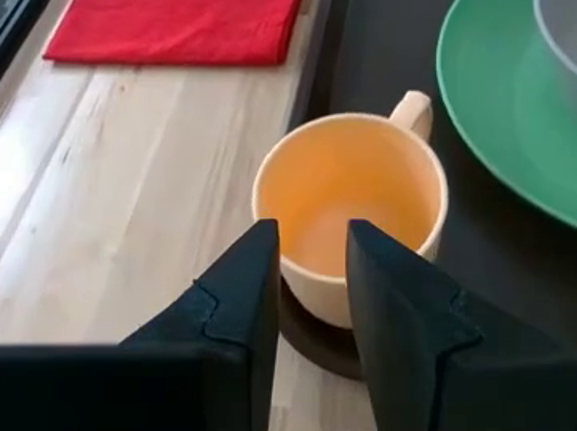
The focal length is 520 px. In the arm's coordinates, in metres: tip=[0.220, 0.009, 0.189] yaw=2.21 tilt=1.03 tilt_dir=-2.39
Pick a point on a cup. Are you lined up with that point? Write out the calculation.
Cup: pixel (352, 168)
Spot straight below the gripper: (366, 429)
Error right in the picture ≈ 0.008 m, ignoring height (the point only appears left of the landing spot because of the viewpoint)
Error up in the picture ≈ 0.114 m
Picture right, in the arm's axes = (cos(yaw), sin(yaw)) = (cos(2.21), sin(2.21)) = (-0.597, 0.803)
Picture up, in the arm's axes = (-sin(yaw), cos(yaw)) = (-0.803, -0.597)
Move = error right × picture right + error up × picture up = 0.008 × (-0.597, 0.803) + 0.114 × (-0.803, -0.597) = (-0.096, -0.062) m
Target = tip + move = (0.220, 0.009) + (-0.096, -0.062) = (0.124, -0.053) m
Distance to move = √((-0.096)² + (-0.062)²) = 0.114 m
Lined up (within 0.02 m)? 0.114 ≥ 0.02, so no
